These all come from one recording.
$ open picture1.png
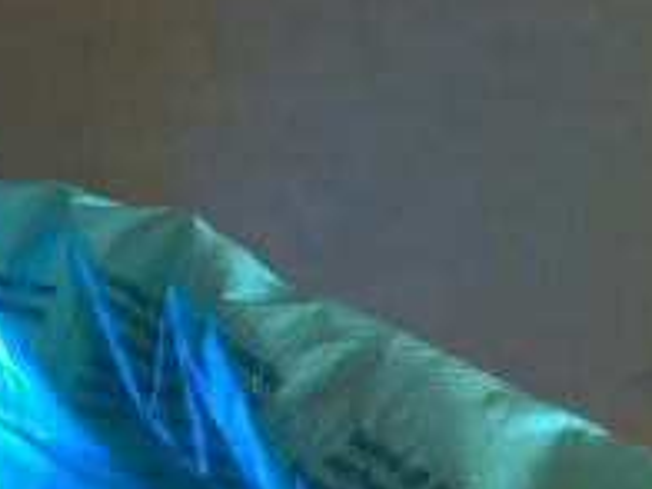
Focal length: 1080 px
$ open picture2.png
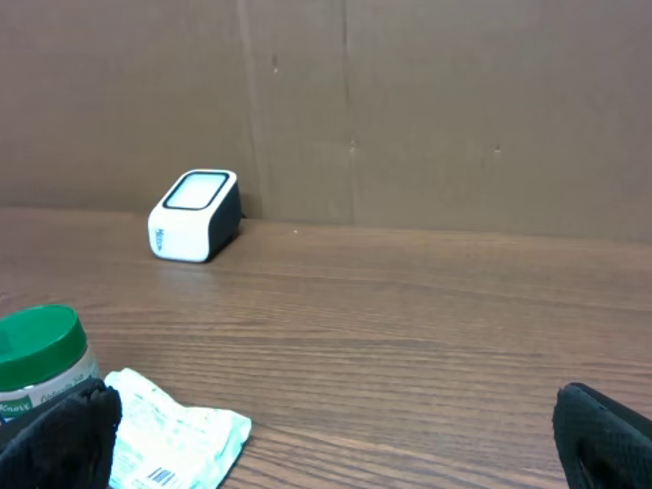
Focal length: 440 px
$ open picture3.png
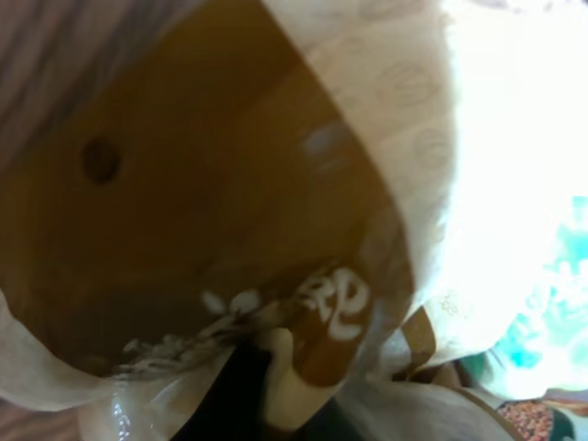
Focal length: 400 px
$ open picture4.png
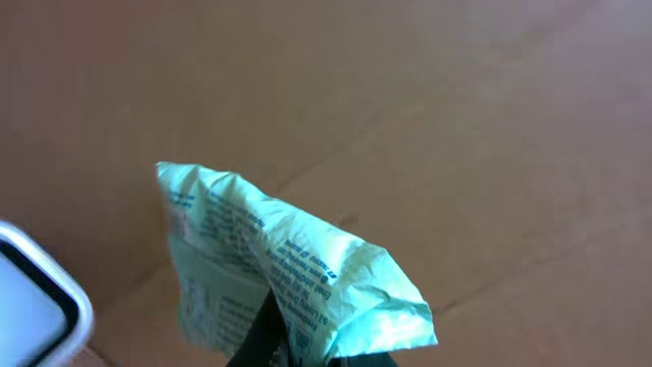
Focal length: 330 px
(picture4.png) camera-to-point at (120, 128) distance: 21.5 cm
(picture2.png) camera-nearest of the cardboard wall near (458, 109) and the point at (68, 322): the point at (68, 322)
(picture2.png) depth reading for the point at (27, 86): 74.5 cm
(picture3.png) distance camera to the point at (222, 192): 8.9 cm
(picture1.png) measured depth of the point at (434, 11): 22.0 cm
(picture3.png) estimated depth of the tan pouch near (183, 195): 8.9 cm
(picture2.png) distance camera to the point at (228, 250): 60.8 cm
